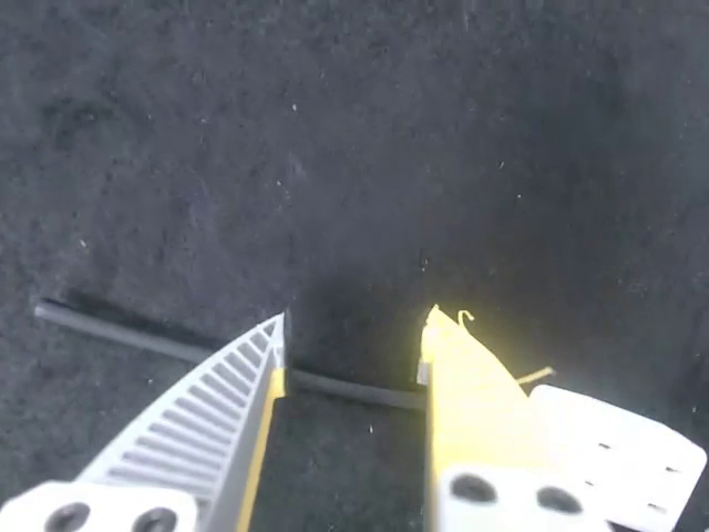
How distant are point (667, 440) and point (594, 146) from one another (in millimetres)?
86

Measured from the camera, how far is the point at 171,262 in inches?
5.26

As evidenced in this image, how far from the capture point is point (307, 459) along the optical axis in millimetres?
146

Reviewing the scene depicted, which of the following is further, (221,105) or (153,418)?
(221,105)

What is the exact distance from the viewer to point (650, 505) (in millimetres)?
142

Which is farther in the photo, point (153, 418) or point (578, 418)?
point (578, 418)

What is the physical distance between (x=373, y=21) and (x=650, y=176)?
0.094 meters

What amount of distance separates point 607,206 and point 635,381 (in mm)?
56

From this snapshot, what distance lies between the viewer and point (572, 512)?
6.7cm

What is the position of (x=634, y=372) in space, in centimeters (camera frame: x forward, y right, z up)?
(15.8, 9.1, -3.6)

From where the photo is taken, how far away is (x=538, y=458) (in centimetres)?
7.4

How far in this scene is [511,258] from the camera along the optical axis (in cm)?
14.8

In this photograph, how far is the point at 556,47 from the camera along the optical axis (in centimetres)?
14.4

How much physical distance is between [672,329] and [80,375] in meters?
0.175

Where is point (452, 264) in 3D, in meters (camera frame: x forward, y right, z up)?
(0.146, 0.032, -0.002)

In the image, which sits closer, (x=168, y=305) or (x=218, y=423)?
(x=218, y=423)

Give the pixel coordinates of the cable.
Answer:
(133, 331)

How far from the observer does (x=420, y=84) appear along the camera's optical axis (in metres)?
0.139
